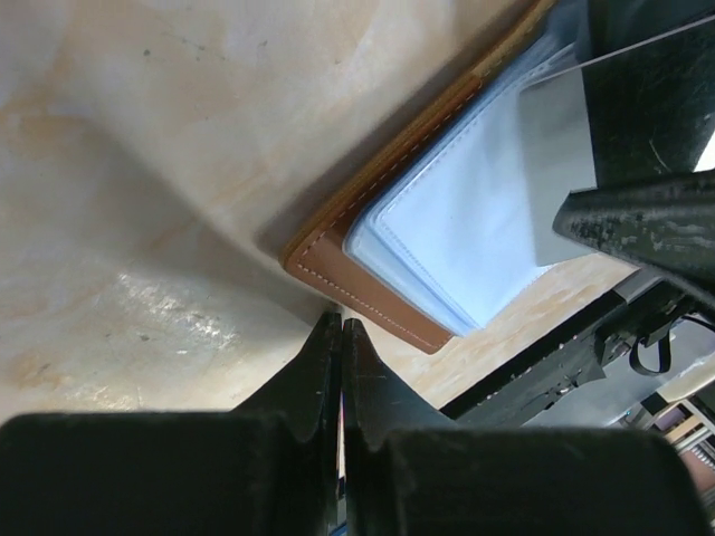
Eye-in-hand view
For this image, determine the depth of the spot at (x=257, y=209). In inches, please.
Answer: 4.1in
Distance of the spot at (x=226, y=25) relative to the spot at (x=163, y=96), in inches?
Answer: 0.6in
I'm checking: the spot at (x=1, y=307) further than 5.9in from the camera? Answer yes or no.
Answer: no
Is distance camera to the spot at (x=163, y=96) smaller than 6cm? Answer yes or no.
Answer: no
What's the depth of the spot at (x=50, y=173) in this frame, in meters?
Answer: 0.076m
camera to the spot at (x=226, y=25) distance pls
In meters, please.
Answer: 0.074m
